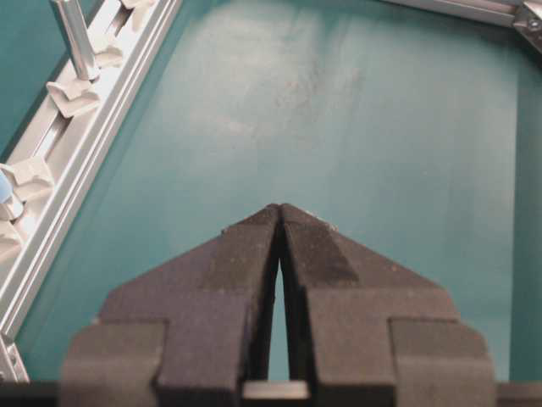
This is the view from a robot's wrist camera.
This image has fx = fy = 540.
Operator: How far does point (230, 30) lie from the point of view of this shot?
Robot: 33 cm
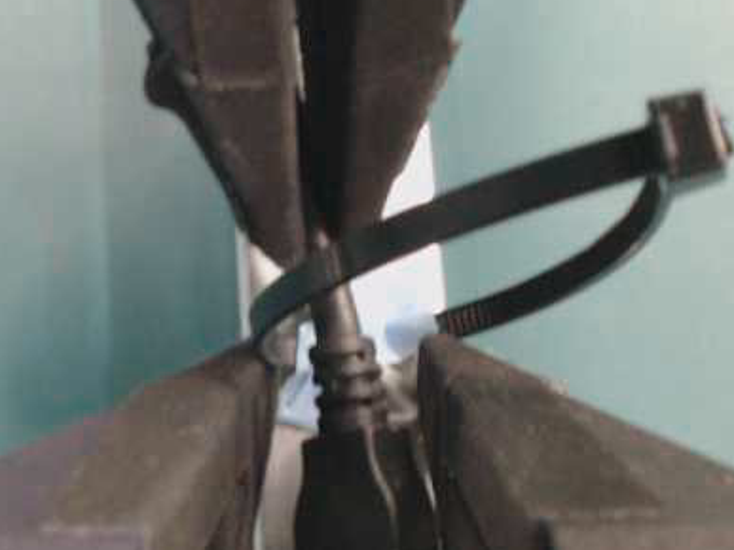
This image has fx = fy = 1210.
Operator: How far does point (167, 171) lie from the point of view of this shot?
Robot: 20 cm
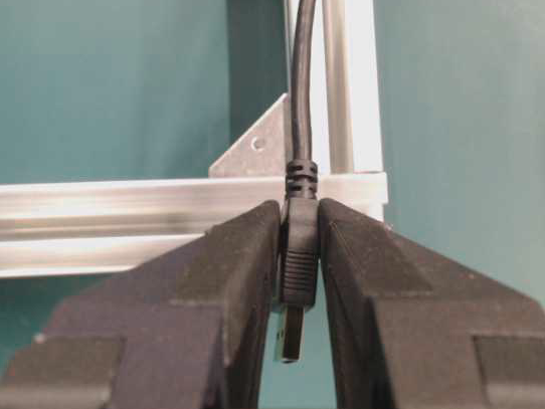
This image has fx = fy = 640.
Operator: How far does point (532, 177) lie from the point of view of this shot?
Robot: 25 cm
